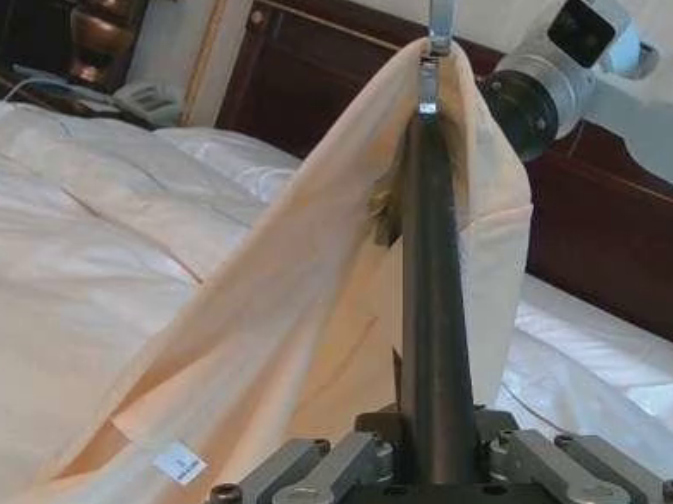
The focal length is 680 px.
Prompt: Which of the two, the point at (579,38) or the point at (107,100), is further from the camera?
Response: point at (107,100)

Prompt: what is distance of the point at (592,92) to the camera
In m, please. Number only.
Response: 0.49

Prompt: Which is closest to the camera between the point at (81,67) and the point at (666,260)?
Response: point at (666,260)

